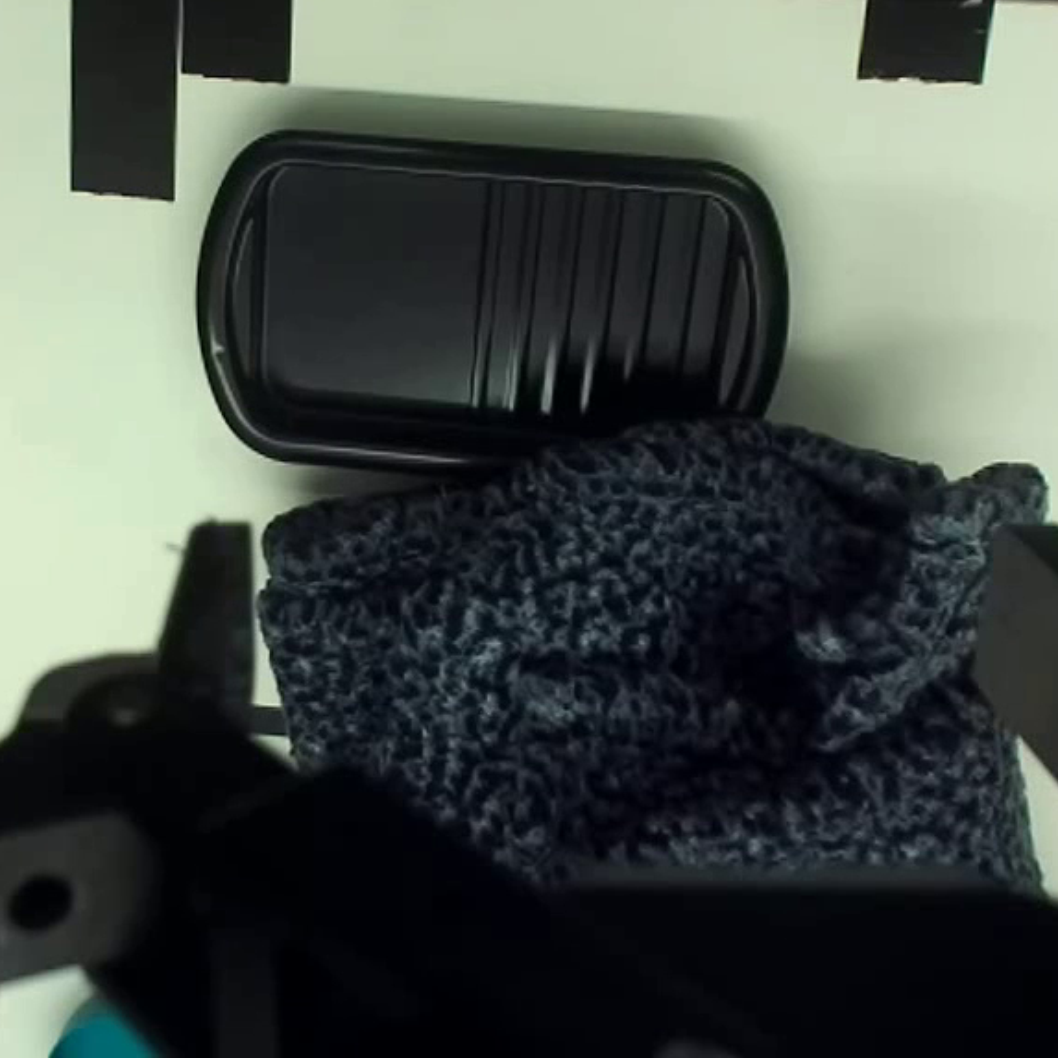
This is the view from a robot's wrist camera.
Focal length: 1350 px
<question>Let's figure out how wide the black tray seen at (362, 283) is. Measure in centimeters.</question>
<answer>14 cm</answer>
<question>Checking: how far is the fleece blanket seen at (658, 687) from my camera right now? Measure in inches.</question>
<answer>22 in</answer>
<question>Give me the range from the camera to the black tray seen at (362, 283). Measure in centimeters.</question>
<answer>63 cm</answer>
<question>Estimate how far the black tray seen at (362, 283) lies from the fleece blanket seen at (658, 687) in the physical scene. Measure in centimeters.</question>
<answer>22 cm</answer>
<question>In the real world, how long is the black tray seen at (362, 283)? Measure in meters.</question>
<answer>0.26 m</answer>
